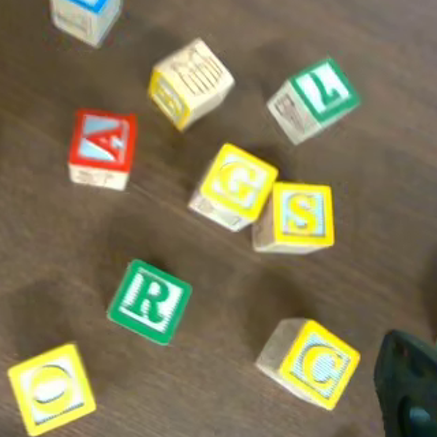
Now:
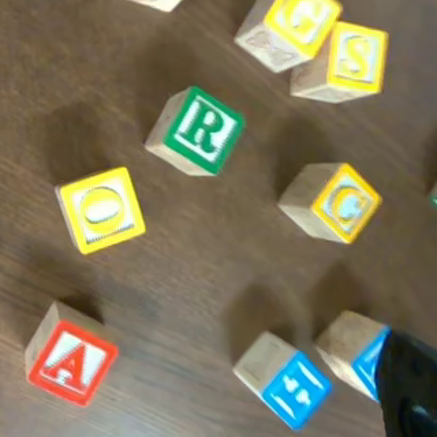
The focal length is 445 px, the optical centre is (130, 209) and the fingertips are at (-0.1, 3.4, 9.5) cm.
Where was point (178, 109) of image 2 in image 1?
[122, 283]
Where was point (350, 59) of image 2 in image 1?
[295, 216]
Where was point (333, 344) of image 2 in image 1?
out of view
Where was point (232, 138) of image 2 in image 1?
[180, 305]
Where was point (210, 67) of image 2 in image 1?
[166, 234]
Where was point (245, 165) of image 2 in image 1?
[214, 327]
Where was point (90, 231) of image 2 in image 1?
[39, 411]
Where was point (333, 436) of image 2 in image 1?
out of view
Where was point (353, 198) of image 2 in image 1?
[326, 358]
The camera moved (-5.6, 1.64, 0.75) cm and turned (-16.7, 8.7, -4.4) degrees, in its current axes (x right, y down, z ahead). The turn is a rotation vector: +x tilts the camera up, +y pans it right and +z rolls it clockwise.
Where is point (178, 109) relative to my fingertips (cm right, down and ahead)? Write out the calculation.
Match in image 1: (122, 283)
Lens distortion: small
With the camera's turn undone = (122, 283) rotated by (16.7, -8.7, 4.4) degrees = (53, 149)
Disparity in x = 53 − 178 = -125 px
Pixels from centre = 53 − 130 = -77 px
Depth = (focal length × move right − pixels from centre × move ahead) / disparity = (445 × (-5.6) − (-77) × 0.75) / (-125) = (-2492 − (-57.75)) / (-125) = -2434.25 / (-125) = 19.5 cm
Right of the camera = (x − centre x) × depth / focal length = (178 − 130) × 19.5 / 445 = 2.1 cm
Down from the camera = (y − centre y) × depth / focal length = (109 − 209) × 19.5 / 445 = -4.4 cm
Offset = (right, down, depth) − fingertips = (2.1, -4.4, 19.5) − (-0.1, 3.4, 9.5) = (2.2, -7.8, 10.0) cm
Would closing now pinch that exact spot? no
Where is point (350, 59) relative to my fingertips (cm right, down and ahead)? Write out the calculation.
Match in image 1: (295, 216)
Lens distortion: small
With the camera's turn undone = (295, 216) rotated by (16.7, -8.7, 4.4) degrees = (230, 96)
Disparity in x = 230 − 350 = -120 px
Pixels from centre = 230 − 130 = 100 px
Depth = (focal length × move right − pixels from centre × move ahead) / disparity = (445 × (-5.6) − 100 × 0.75) / (-120) = (-2492 − 75) / (-120) = -2567 / (-120) = 21.4 cm
Right of the camera ≈ 10.8 cm
Down from the camera ≈ -7.3 cm
Offset = (right, down, depth) − fingertips = (10.8, -7.3, 21.4) − (-0.1, 3.4, 9.5) = (10.9, -10.7, 11.9) cm
Would closing now pinch that exact spot? no
